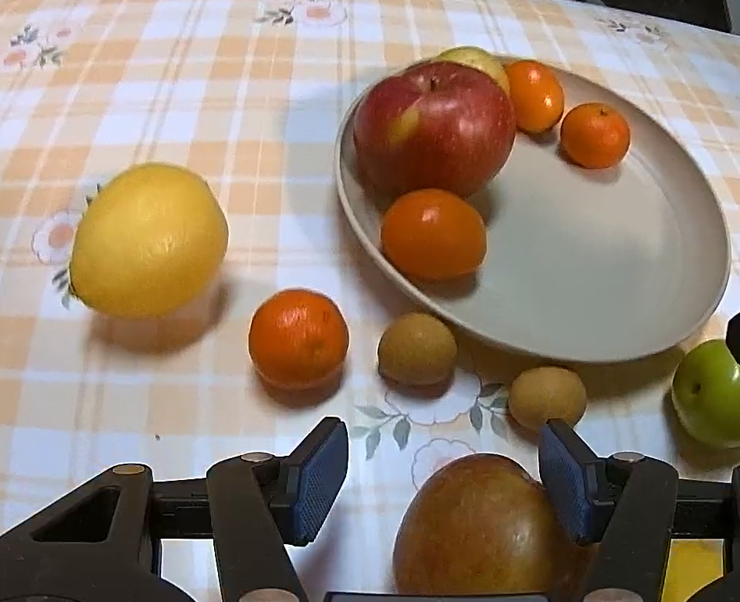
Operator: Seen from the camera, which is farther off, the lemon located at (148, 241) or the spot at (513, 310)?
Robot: The spot at (513, 310).
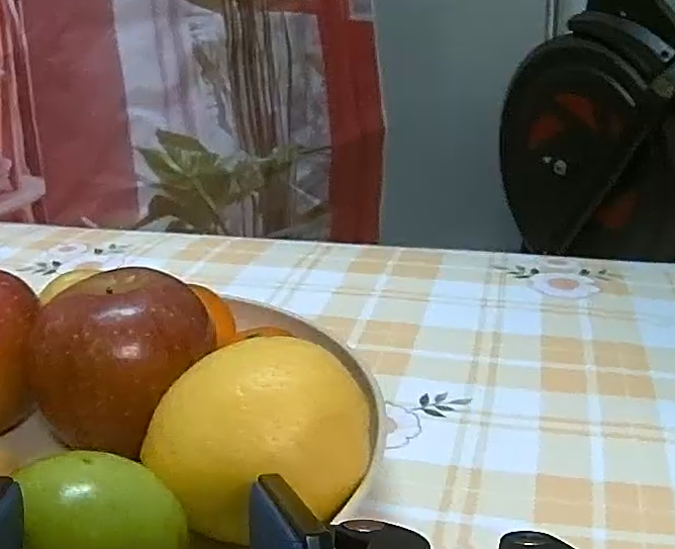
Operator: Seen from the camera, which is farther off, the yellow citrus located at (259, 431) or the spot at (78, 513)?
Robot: The yellow citrus located at (259, 431).
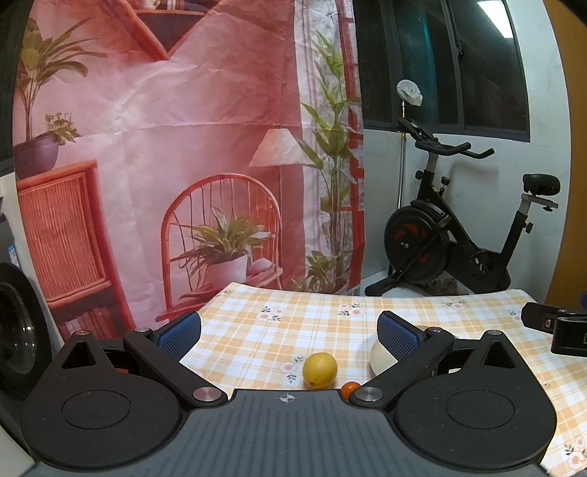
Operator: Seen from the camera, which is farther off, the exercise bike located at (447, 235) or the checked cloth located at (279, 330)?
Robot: The exercise bike.
